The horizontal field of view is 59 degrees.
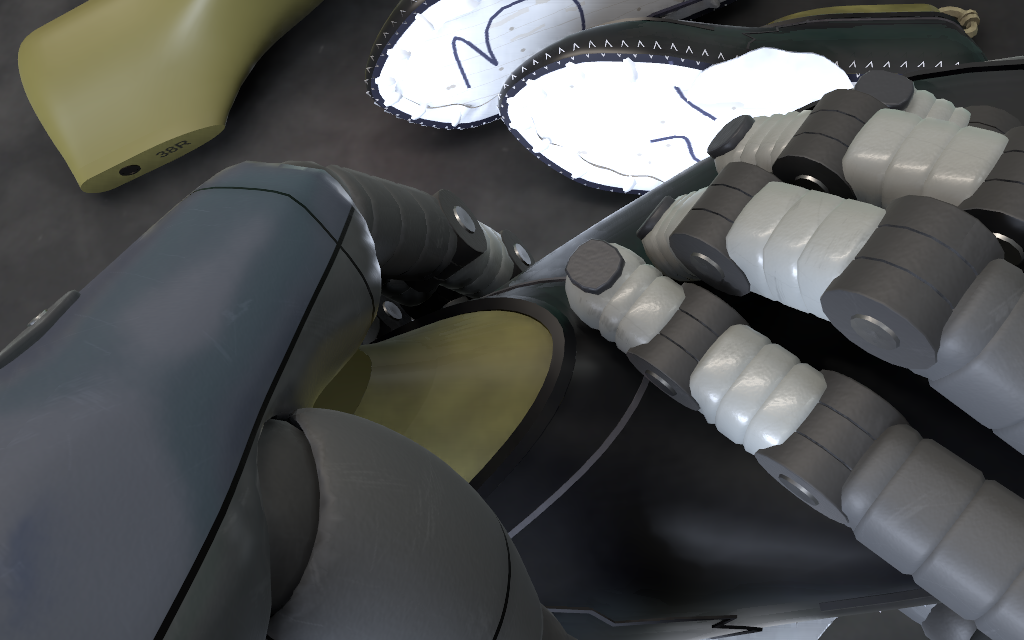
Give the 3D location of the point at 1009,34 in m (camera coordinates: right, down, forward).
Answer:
(0.257, -0.148, 0.466)

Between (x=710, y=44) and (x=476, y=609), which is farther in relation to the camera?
(x=710, y=44)

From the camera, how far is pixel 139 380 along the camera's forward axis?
8.8cm

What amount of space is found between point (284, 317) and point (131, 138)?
46.3 cm

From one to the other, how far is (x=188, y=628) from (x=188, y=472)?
14 millimetres

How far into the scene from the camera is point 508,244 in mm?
202

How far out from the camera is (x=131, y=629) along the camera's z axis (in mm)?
73

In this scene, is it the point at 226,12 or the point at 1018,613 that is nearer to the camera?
the point at 1018,613

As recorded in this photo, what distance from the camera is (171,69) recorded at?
509 millimetres

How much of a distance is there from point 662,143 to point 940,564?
340 millimetres

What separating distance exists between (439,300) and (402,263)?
0.053 meters

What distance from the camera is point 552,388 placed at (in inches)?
5.73

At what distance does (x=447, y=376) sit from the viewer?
144mm

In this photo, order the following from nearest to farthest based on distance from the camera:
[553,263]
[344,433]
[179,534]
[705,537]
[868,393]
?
[179,534] → [344,433] → [868,393] → [705,537] → [553,263]

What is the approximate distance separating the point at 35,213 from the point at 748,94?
0.426 m

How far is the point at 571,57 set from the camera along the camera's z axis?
406 mm

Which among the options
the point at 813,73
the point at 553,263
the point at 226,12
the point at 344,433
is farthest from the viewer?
the point at 226,12

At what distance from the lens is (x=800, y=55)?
0.388m

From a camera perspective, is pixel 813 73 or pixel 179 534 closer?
pixel 179 534

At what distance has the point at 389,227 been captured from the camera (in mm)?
154

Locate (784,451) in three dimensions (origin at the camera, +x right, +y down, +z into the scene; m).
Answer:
(0.038, 0.018, 0.125)

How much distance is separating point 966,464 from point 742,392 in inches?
1.18

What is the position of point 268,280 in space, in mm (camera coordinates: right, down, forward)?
(-30, -5, 110)
